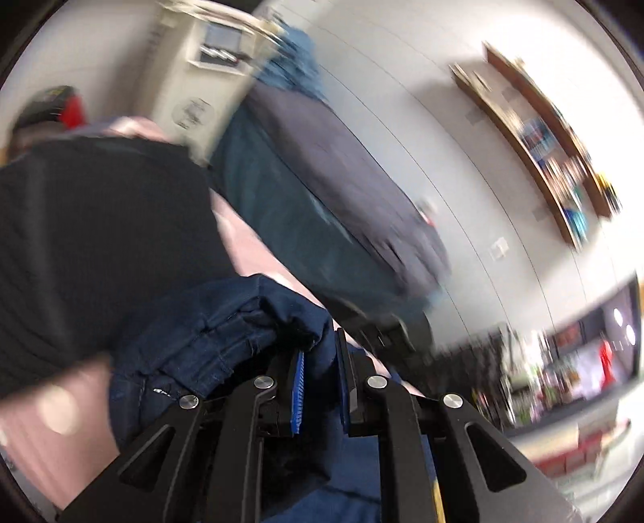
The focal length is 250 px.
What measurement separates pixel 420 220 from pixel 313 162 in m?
0.657

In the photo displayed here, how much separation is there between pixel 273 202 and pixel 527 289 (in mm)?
1619

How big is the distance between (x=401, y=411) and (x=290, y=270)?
3.943ft

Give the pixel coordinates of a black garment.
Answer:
(93,241)

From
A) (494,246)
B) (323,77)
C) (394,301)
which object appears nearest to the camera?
(394,301)

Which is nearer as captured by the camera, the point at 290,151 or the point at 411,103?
the point at 290,151

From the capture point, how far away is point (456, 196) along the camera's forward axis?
52.82 inches

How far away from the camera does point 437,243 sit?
3.969 feet

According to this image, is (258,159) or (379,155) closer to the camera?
(258,159)

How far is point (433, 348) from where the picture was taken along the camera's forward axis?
165.7 centimetres

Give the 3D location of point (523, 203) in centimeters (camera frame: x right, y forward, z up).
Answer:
(121.6, 108.1, 40.5)

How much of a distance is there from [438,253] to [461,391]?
2.385 feet

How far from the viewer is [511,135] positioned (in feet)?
2.900

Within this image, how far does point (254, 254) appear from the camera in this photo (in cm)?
53.8

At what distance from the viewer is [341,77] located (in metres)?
1.471

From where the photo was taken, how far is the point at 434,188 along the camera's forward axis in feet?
4.628

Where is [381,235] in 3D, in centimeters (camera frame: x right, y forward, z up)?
(23.0, 93.0, 13.8)

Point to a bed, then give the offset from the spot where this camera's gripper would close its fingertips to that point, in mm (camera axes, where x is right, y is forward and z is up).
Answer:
(322,193), offset (3, 880, 362)

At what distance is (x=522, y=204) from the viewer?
3.568 feet
